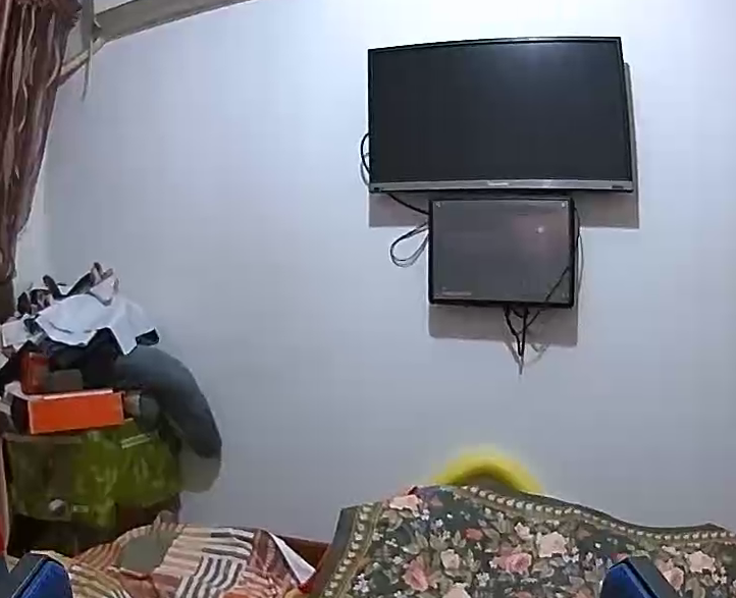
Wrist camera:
Q1. Along the viewing direction, how far away is the surface at (710, 128) (m)? Just the number.
A1. 1.55

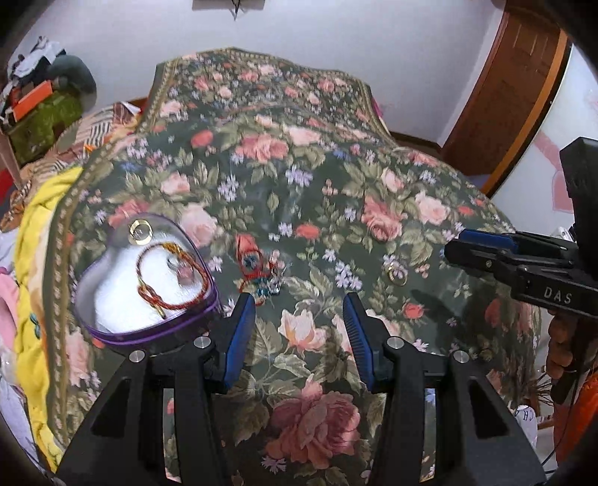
Q2. Along the viewing direction, how far away is the surface at (302, 413) (m)? Just the number.
A2. 0.11

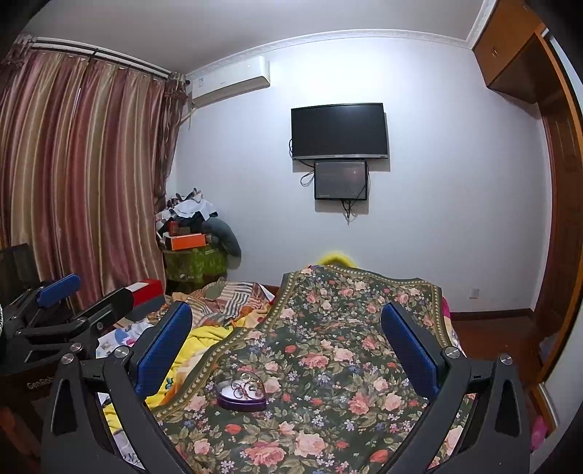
Q3. Along the viewing direction, how far away is the surface at (224, 404) (m)? Just the number.
A3. 0.34

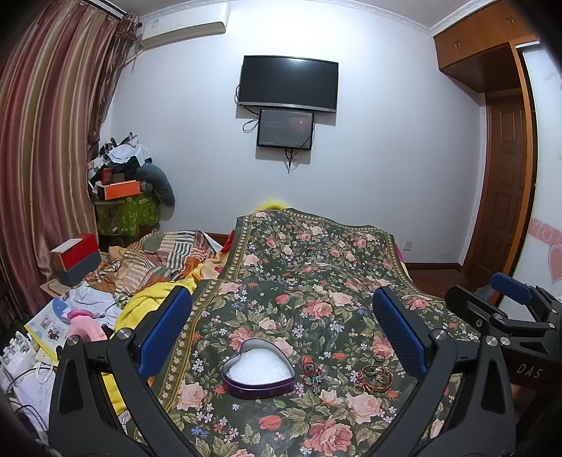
Q4. Along the viewing direction, how far away is the surface at (136, 276) (m)? Just the number.
A4. 0.69

